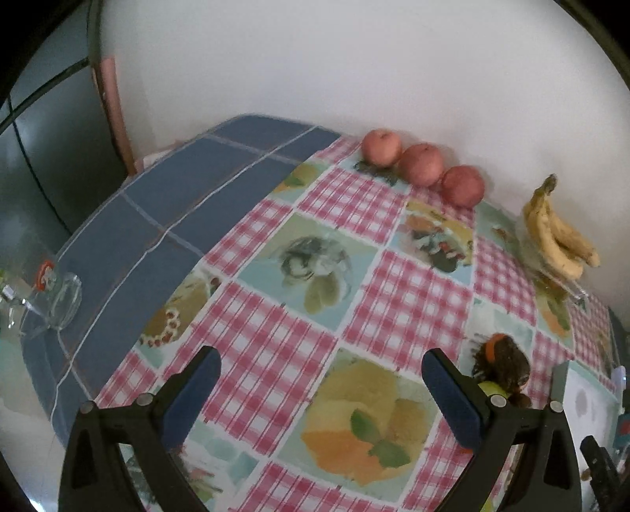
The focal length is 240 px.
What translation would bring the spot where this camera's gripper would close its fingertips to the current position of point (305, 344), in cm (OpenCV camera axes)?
(-1.2, 2.5, 7.6)

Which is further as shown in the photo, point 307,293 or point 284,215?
point 284,215

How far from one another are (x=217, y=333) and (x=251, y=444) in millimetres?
102

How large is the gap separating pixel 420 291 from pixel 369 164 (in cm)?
25.0

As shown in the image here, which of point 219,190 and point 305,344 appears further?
point 219,190

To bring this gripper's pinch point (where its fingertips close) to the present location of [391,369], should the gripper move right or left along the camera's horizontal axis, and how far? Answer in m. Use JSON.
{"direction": "right", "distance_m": 0.065}

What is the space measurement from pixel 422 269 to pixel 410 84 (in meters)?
0.338

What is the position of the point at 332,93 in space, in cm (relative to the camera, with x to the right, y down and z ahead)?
(2.7, -36.9, 38.5)

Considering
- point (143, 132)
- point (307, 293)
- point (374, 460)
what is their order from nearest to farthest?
point (374, 460) < point (307, 293) < point (143, 132)

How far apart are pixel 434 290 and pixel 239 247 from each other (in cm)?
22.2

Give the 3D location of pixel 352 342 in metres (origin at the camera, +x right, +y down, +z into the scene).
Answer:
(0.030, 0.058, 0.211)

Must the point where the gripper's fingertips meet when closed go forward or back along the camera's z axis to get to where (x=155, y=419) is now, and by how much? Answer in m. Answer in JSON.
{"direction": "back", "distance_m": 0.077}

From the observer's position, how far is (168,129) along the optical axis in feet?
2.157

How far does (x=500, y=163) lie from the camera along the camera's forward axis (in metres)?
0.315

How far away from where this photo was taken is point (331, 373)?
19.5 cm

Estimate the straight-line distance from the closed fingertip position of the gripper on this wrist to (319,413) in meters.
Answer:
0.088

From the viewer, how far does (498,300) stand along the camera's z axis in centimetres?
24.3

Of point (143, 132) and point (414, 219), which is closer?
point (414, 219)

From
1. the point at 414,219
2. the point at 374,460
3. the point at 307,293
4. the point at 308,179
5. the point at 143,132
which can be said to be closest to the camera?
the point at 374,460

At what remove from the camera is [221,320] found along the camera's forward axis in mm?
210

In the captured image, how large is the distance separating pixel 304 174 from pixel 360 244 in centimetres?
14.9

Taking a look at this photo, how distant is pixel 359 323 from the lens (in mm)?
222

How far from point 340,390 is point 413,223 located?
0.744 feet

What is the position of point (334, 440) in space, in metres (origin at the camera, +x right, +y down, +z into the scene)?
(0.013, 0.132, 0.163)

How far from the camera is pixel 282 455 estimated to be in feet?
0.499

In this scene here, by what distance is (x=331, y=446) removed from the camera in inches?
6.30

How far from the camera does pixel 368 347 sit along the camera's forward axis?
0.687 ft
